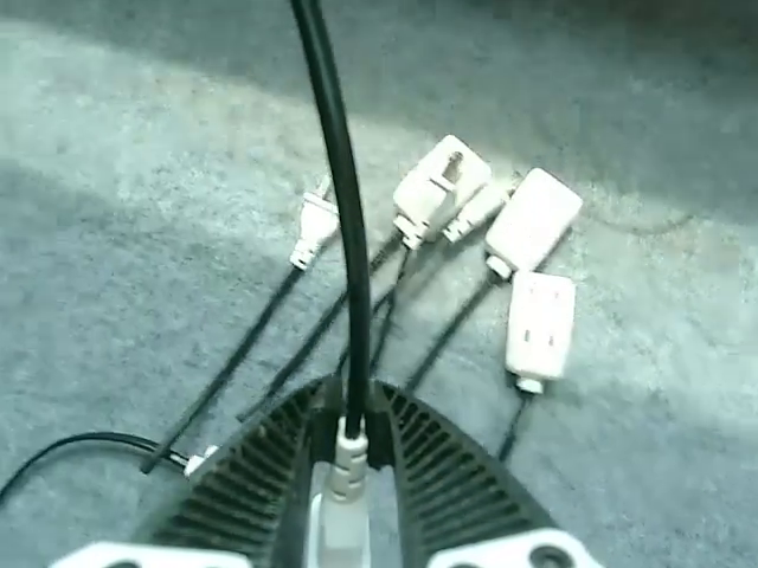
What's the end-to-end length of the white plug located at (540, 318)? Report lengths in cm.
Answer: 6
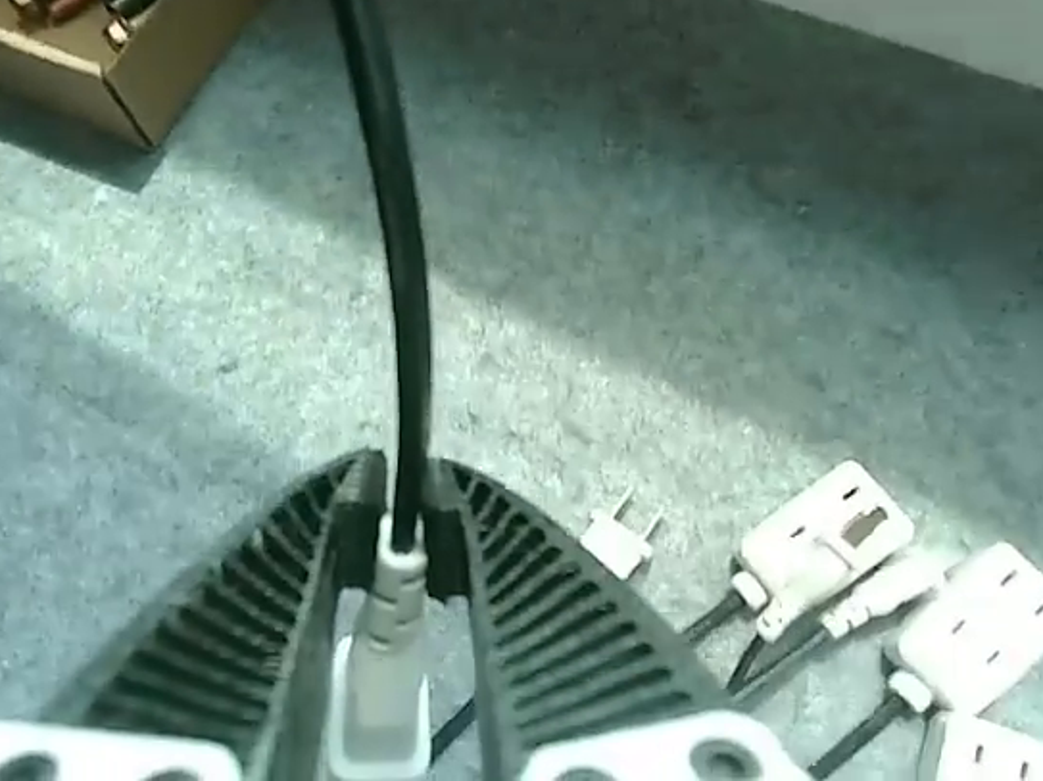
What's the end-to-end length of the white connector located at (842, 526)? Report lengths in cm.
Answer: 5
